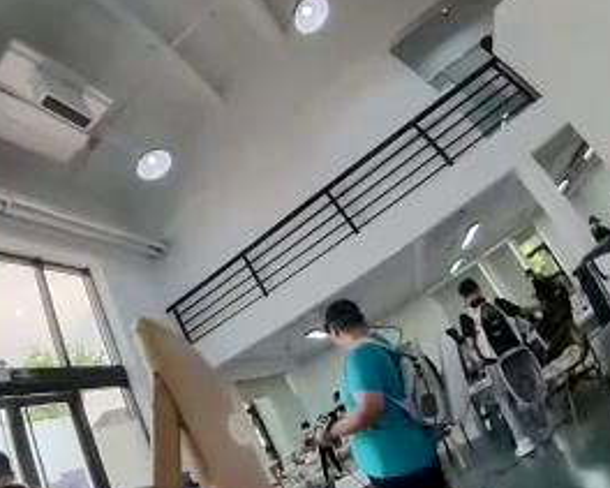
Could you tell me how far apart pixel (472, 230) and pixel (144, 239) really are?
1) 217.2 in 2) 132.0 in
1)
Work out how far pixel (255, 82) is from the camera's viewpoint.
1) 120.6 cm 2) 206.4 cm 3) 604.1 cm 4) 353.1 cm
3)
